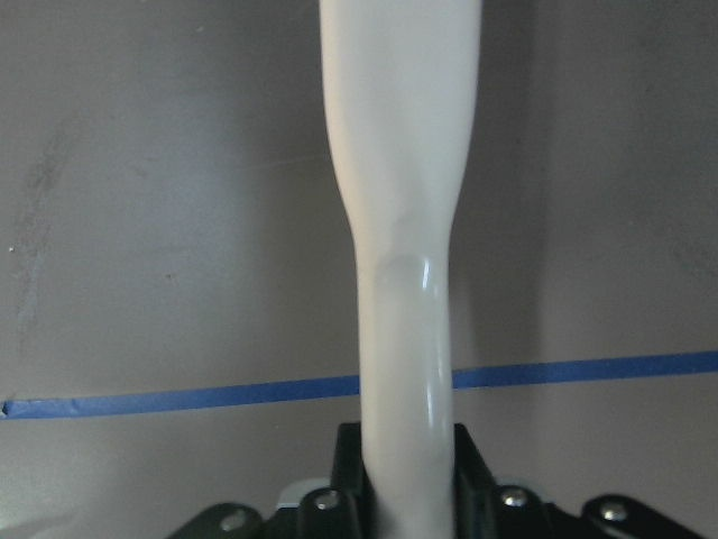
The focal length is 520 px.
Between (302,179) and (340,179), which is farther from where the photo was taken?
(302,179)

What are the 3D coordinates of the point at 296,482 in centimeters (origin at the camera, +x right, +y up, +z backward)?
(-3.1, -10.0, -24.7)

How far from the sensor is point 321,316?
224mm

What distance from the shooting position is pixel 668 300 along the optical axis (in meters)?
0.211

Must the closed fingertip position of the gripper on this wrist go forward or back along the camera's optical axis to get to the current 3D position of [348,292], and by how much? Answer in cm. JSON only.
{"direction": "forward", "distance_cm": 6.0}

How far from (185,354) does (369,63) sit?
15.9cm

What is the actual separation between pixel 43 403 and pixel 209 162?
147mm

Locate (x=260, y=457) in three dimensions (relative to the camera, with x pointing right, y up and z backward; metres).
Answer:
(-0.048, -0.089, -0.249)

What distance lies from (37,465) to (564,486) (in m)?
0.258

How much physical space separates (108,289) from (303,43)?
0.439 ft

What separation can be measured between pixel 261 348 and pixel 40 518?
16.1 cm

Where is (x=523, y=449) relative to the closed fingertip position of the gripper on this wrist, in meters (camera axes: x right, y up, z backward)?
(0.061, -0.023, -0.076)

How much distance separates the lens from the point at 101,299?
0.230 metres

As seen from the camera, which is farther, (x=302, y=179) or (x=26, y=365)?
(x=26, y=365)

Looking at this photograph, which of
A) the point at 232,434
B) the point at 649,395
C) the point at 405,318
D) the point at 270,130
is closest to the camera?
the point at 405,318

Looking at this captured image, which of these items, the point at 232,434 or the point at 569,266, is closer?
the point at 569,266

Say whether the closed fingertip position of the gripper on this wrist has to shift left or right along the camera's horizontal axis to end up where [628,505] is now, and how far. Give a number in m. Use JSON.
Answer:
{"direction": "right", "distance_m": 0.042}

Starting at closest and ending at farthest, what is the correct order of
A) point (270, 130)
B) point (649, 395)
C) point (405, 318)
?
point (405, 318) → point (270, 130) → point (649, 395)

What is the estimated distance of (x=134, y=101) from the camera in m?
0.204

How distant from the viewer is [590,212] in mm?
202

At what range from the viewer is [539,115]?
0.192 metres

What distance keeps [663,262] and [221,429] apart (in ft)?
0.674

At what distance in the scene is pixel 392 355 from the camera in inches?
5.37

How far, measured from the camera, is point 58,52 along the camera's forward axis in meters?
0.201

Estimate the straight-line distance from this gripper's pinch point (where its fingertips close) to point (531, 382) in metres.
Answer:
0.090

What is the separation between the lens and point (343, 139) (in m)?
0.139

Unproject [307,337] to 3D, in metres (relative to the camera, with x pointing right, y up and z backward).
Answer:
(-0.024, -0.029, -0.228)
